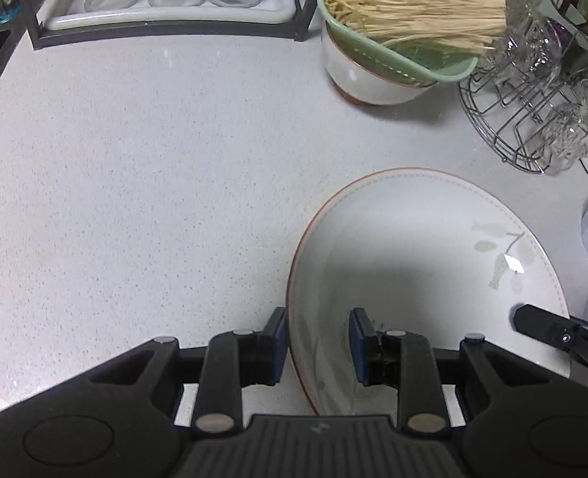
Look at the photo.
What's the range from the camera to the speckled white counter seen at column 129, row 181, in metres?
Maybe 0.245 m.
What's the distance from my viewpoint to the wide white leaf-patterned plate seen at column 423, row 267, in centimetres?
Maybe 21.4 cm.
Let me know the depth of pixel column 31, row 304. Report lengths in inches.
Somewhere near 7.8 in.
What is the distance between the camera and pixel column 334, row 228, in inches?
I'd say 7.5 in.
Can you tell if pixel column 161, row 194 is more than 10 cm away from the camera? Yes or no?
Yes.
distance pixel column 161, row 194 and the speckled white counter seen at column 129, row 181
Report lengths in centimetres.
It comes to 2.8 cm.
